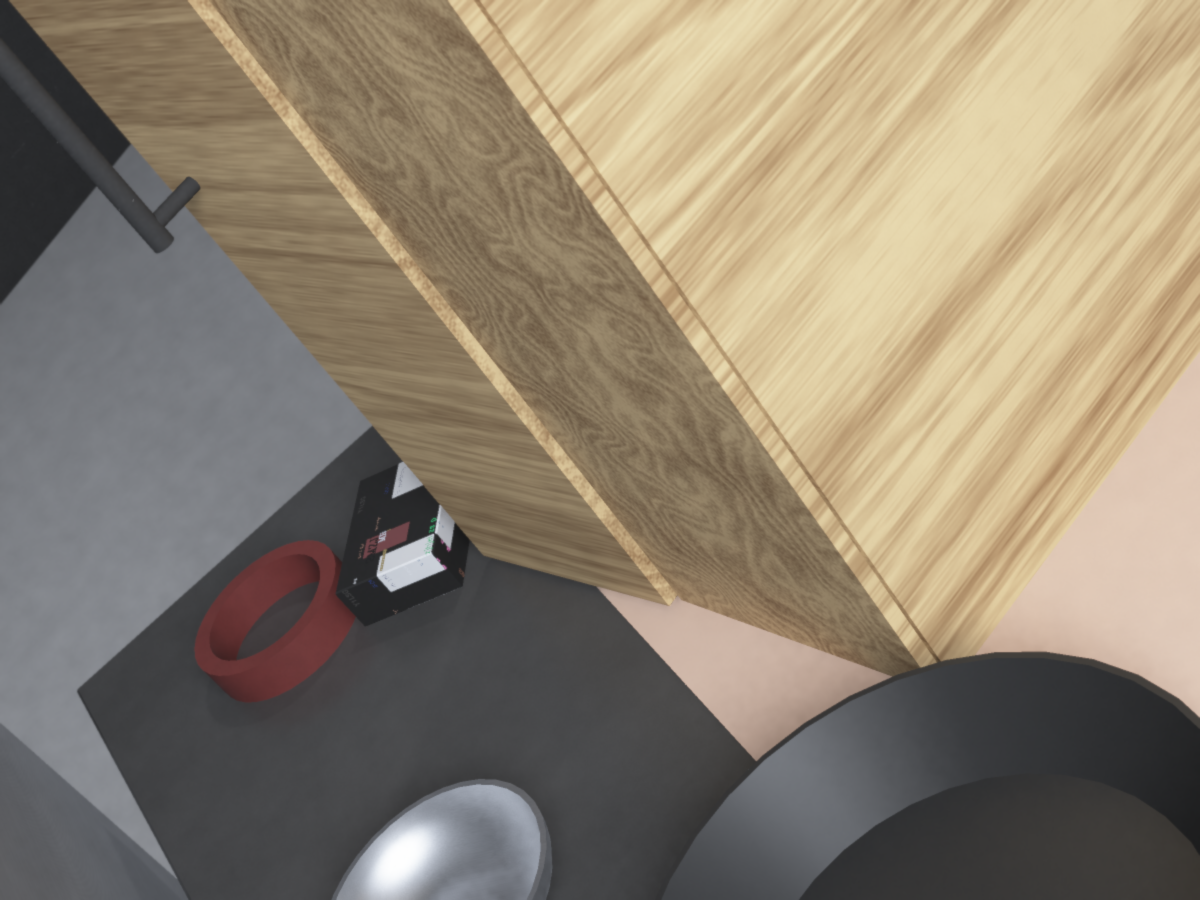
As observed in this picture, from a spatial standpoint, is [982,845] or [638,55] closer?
[638,55]

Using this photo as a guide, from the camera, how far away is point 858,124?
2.467ft

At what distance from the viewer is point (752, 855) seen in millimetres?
793

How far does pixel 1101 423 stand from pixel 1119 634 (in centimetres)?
10.3

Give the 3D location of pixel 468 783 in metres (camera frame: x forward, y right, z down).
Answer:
(0.913, -0.059, 0.150)

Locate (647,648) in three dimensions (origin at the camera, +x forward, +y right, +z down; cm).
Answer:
(96.1, 2.3, 9.4)

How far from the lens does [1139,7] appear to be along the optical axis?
2.735 feet

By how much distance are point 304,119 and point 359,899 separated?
35.1 centimetres

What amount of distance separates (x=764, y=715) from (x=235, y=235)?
327mm

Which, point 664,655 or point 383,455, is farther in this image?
point 383,455

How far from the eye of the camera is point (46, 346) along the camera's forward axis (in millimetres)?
3853

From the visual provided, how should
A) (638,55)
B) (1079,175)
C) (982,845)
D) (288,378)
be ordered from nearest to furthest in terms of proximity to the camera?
(638,55), (982,845), (1079,175), (288,378)

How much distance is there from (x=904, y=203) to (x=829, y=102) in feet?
0.183

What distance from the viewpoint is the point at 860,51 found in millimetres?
746

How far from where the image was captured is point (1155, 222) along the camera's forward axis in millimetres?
863

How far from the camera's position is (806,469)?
76.6cm

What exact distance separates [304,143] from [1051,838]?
0.395 m

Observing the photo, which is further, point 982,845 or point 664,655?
point 664,655

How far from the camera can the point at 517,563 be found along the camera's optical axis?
3.471 ft

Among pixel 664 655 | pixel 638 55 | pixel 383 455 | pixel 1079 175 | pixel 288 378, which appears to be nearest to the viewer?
pixel 638 55

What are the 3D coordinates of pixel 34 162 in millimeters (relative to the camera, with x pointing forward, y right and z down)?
(4226, -1179, -600)

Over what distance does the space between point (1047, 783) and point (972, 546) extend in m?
0.107

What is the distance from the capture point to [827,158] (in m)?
0.746
